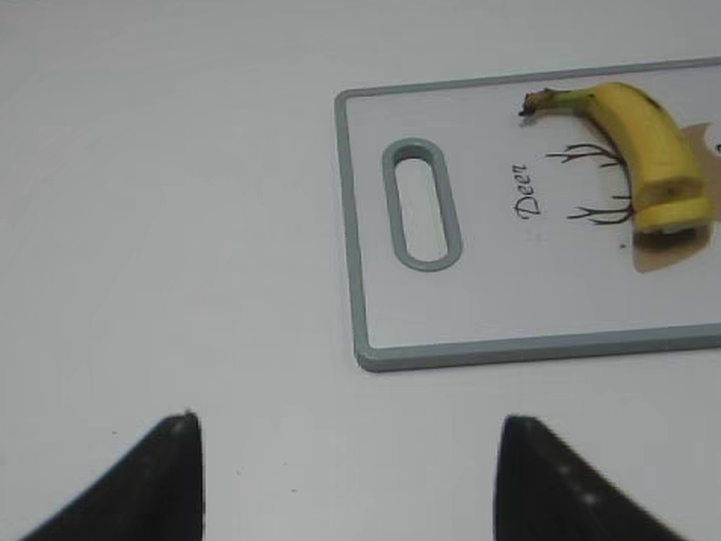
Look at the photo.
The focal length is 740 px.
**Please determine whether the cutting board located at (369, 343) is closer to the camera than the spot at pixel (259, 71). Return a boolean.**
true

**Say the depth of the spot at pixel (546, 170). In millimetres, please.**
476 mm

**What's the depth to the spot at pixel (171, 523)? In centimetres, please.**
9.9 cm

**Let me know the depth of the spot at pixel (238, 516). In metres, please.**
0.345 m

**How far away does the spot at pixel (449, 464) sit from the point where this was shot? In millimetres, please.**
357 mm

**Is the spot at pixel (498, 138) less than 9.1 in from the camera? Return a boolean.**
false

